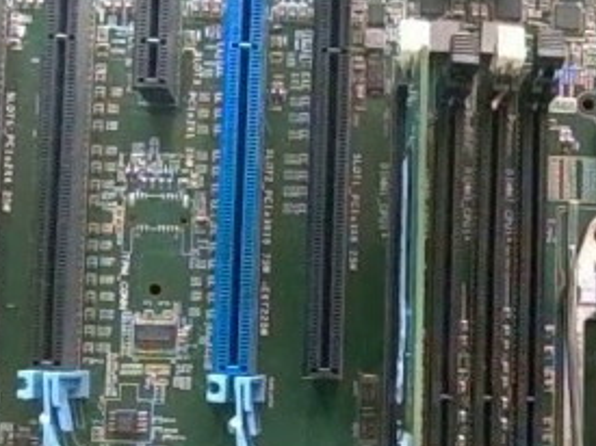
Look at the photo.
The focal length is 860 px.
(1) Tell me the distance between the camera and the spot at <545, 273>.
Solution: 8.0 inches.
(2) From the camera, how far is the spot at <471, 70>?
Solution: 7.7 inches.
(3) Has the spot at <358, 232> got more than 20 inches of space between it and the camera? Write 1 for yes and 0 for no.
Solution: 0
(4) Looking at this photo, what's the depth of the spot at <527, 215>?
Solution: 8.0 inches.
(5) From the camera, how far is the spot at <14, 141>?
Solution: 8.4 inches.
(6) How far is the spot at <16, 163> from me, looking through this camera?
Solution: 8.4 inches.
